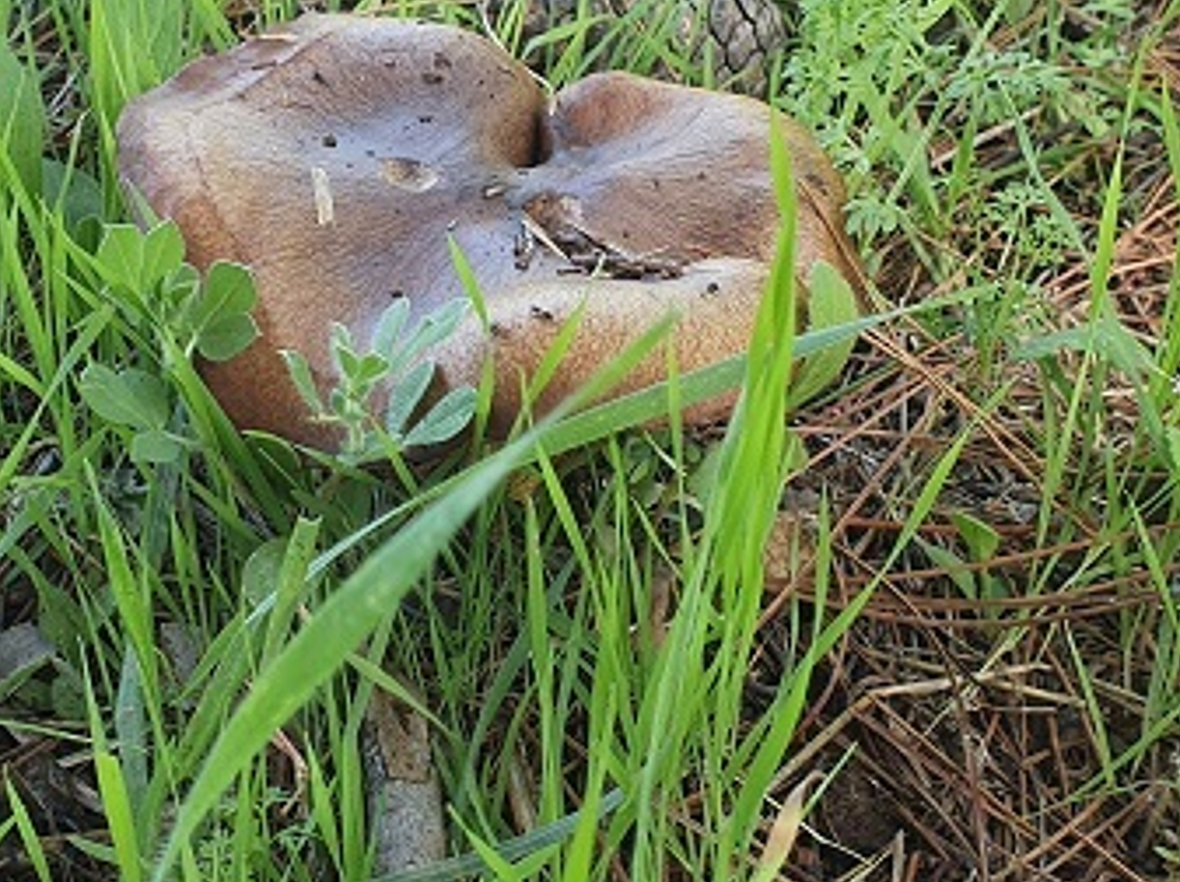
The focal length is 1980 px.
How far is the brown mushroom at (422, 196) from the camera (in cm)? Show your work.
Edges: (198, 368), (842, 214)
Real span ≈ 10.6 cm
Span in pixels = sqrt((842 - 198)^2 + (368 - 214)^2) = 662 px
Distance = focal length * real span / span in pixels = 1980 * 10.6 / 662 = 31.7 cm
